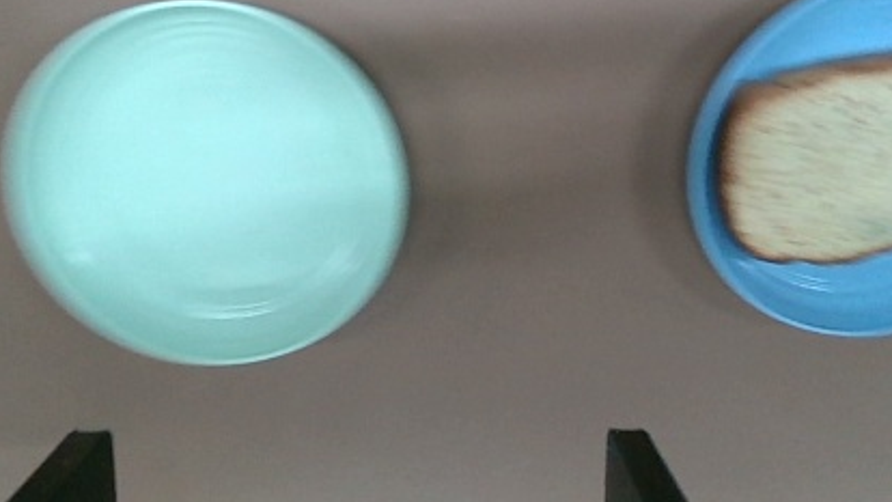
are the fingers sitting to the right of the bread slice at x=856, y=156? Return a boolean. False
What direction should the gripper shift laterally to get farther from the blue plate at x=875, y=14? left
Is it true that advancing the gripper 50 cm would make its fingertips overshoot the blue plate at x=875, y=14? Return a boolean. True
